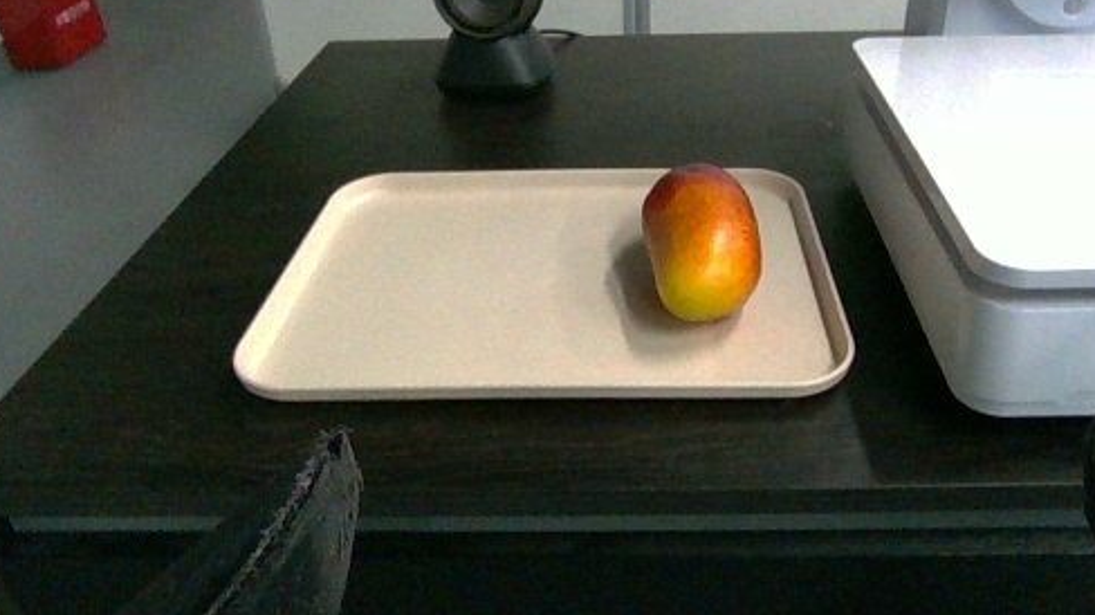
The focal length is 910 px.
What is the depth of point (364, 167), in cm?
64.5
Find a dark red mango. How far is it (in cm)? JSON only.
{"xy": [703, 245], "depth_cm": 44.4}
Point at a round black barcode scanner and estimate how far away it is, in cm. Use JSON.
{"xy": [488, 10], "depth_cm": 72.6}
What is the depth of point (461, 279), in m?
0.511
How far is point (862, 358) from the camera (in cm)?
44.4
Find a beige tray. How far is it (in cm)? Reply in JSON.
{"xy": [458, 292], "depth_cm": 50.0}
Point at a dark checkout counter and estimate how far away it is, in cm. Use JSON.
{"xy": [189, 355], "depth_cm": 46.2}
